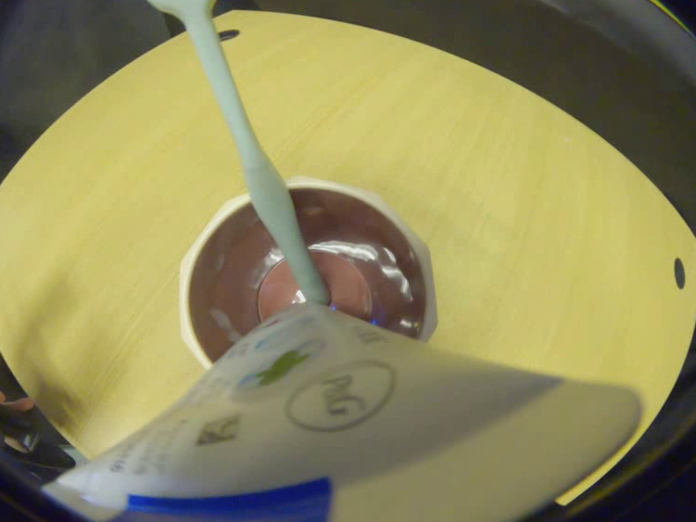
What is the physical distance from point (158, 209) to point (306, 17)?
0.463 meters

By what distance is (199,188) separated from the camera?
0.236m

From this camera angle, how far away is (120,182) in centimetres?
23.4

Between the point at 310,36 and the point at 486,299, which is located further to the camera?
the point at 310,36

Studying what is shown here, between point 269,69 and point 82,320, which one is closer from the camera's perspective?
point 82,320

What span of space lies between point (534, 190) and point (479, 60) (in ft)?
0.841

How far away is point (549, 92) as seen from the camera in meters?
0.289

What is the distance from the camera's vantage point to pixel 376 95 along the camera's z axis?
0.282 metres

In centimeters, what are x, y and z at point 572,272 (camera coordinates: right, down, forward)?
(22.1, 1.7, 23.1)

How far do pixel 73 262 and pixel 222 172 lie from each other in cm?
19.4

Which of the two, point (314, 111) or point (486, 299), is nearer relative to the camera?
point (486, 299)

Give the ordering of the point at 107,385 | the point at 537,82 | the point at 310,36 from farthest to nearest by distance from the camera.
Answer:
the point at 310,36, the point at 537,82, the point at 107,385

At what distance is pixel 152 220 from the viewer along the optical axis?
0.736 feet

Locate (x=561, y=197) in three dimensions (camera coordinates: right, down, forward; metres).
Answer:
(0.235, -0.071, 0.257)

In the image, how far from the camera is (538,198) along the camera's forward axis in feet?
0.834

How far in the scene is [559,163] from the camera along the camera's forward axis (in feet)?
0.893

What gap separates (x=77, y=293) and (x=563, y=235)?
1.595 ft

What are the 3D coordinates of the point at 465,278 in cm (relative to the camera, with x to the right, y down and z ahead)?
(9.5, 1.7, 22.7)

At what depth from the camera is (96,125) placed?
0.256 metres

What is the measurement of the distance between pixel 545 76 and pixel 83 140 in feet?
2.149

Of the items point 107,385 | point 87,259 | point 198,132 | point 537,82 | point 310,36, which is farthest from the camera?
point 310,36

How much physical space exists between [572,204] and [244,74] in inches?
16.83

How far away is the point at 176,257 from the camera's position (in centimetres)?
21.7
